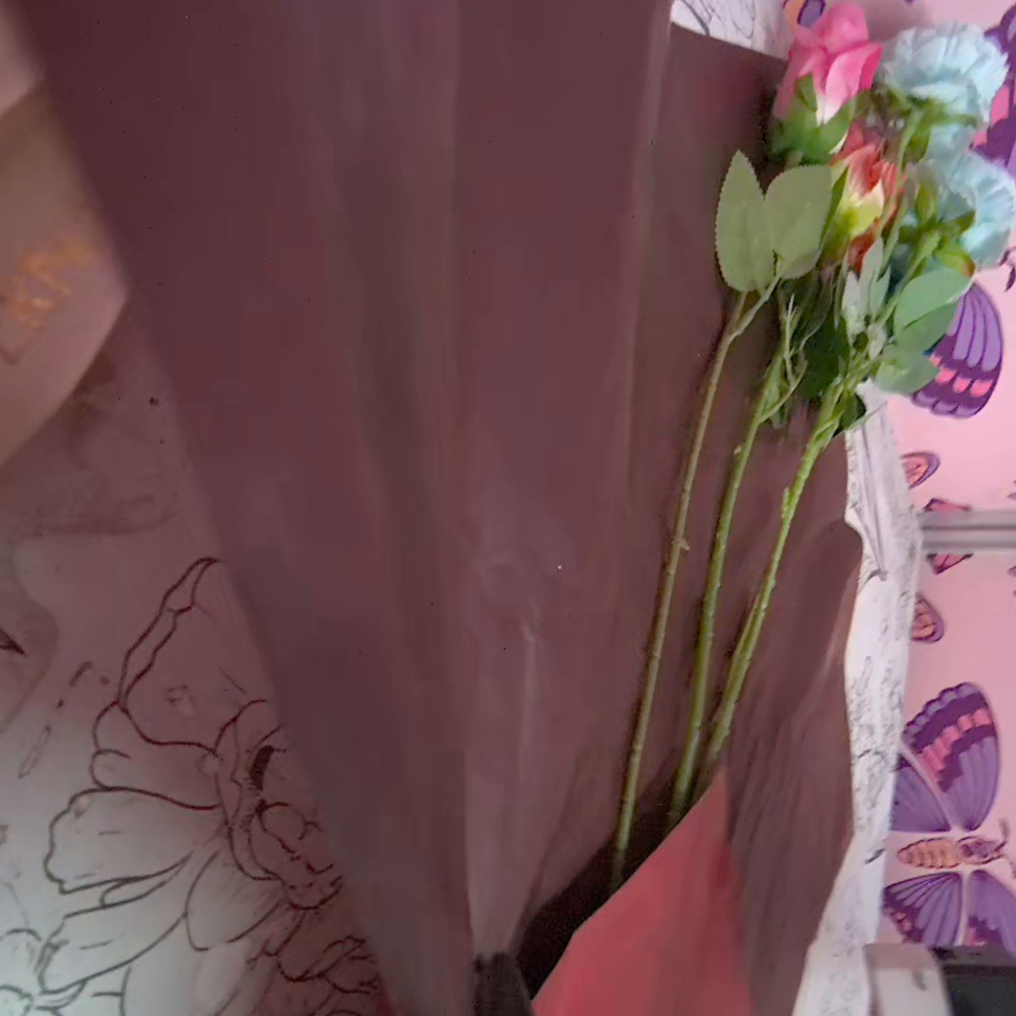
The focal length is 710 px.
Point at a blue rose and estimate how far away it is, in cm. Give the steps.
Pixel: (943, 64)
Opposite edges: (891, 40), (1000, 86)
Apparent size = sqrt((1000 - 891)^2 + (86 - 40)^2) = 118 px
True size: about 6.2 cm
Depth = focal length * true size / apparent size = 710 * 6.2 / 118 = 37.3 cm
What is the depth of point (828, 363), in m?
0.397
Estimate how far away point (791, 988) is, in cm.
46.7
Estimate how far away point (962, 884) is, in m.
0.723
